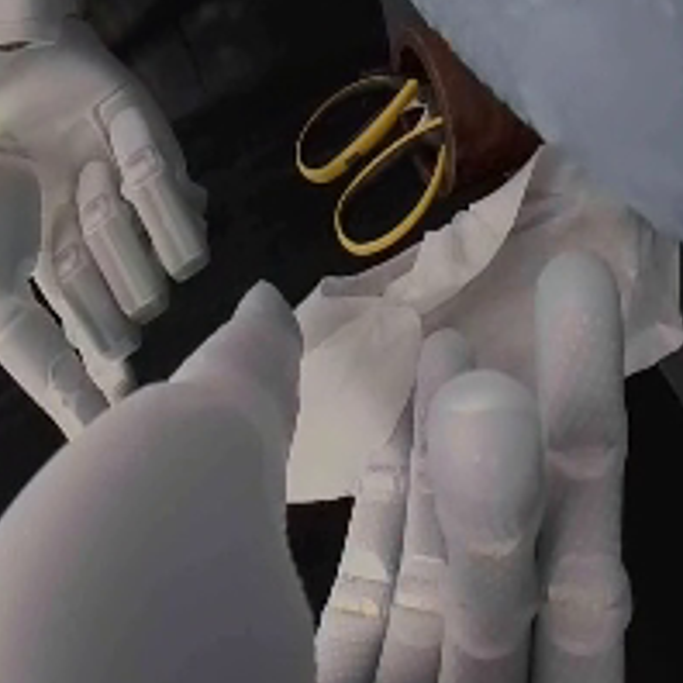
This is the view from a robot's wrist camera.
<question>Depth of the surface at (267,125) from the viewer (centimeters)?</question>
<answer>106.2 cm.</answer>
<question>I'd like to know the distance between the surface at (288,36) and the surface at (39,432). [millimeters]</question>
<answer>~883 mm</answer>
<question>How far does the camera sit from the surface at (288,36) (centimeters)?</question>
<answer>Roughly 95.5 cm.</answer>
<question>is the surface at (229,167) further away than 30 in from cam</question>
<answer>Yep</answer>
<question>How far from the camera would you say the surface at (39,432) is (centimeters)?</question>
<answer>About 90.5 cm.</answer>
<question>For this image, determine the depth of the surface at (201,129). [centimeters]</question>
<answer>Maybe 102.7 cm.</answer>
